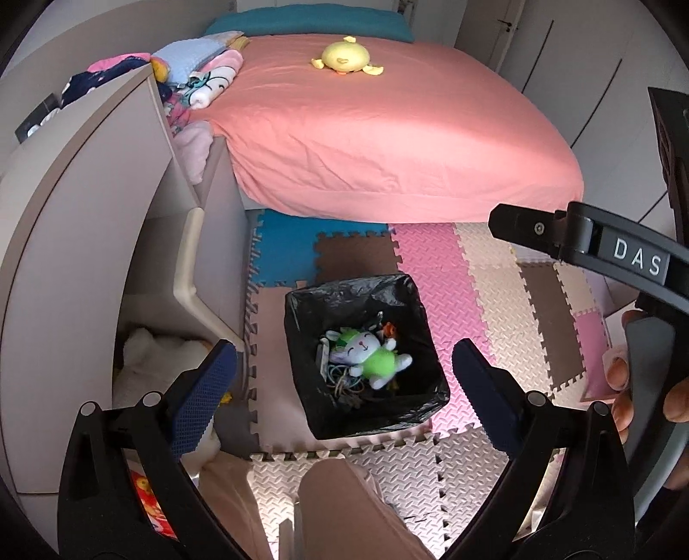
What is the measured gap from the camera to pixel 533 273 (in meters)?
0.96

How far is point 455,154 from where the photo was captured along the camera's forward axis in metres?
0.70

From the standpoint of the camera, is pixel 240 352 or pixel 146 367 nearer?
pixel 146 367

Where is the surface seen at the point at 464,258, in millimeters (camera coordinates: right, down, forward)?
(456, -66, 952)

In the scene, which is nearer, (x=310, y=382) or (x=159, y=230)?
(x=159, y=230)

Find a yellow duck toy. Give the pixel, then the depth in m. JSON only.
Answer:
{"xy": [345, 58], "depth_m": 0.694}

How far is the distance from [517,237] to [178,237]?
0.50 meters

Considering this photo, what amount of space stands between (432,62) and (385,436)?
5.177ft

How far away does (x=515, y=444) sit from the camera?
53 mm

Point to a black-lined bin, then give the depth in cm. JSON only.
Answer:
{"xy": [302, 345], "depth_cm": 56.0}

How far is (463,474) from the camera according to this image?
1.901 feet

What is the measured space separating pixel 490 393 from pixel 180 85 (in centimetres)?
86.7

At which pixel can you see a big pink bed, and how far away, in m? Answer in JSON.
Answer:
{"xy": [388, 142], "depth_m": 0.665}

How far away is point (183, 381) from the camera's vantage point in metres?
0.07

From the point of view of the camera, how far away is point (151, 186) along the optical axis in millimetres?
280

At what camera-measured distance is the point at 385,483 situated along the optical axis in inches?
22.51

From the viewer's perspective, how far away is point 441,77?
84.6cm

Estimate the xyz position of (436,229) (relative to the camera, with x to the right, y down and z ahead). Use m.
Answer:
(0.357, -0.180, 1.001)

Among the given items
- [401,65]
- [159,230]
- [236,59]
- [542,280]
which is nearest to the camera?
[159,230]

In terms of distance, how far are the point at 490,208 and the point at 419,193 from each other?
330mm
